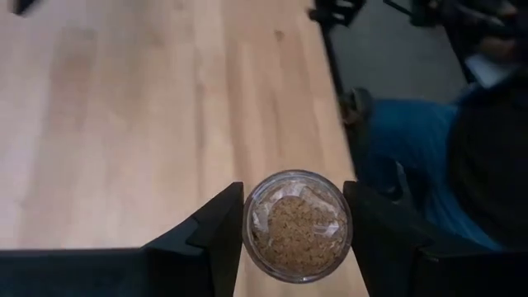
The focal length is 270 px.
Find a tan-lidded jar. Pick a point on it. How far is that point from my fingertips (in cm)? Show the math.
Where the fingertips would meet: at (290, 198), depth ≈ 11.0 cm
Tan-lidded jar: at (298, 217), depth ≈ 8.6 cm
Forward = object depth − fingertip depth = 8.6 − 11.0 = -2.4 cm
Right of the fingertips ≈ 0.0 cm
Down from the fingertips ≈ 0.2 cm
Straight-line distance = √(forward² + right² + down²) = √((-2.4)² + 0.0² + 0.2²) = 2.4 cm
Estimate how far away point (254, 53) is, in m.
0.452
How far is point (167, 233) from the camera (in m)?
0.065
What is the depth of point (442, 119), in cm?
67.3
